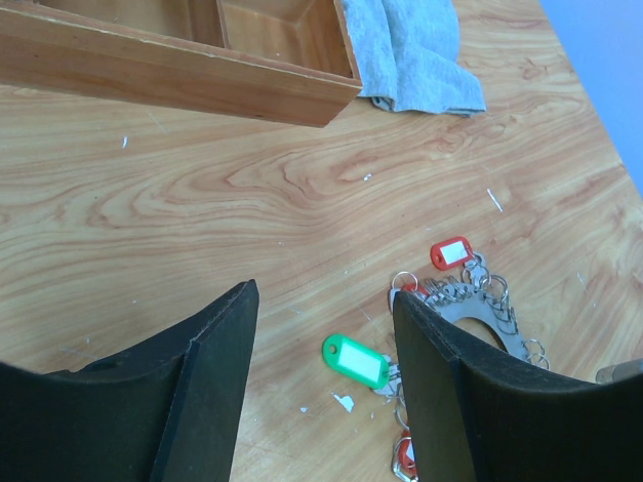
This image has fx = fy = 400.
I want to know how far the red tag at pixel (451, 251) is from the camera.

In this image, the depth of the red tag at pixel (451, 251) is roughly 12.7 in.

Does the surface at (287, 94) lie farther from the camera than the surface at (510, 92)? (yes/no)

no

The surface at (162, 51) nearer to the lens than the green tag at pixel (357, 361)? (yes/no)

yes

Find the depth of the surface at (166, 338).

From the look of it, the surface at (166, 338) is 3.6 in from the camera.

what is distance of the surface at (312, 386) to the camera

The estimated depth of the surface at (312, 386) from the camera is 8.9 in.

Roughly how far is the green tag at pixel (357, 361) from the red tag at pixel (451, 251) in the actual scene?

The Euclidean distance from the green tag at pixel (357, 361) to the red tag at pixel (451, 251) measures 5.2 in.

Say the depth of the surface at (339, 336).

The picture puts the surface at (339, 336) at a depth of 9.5 in.

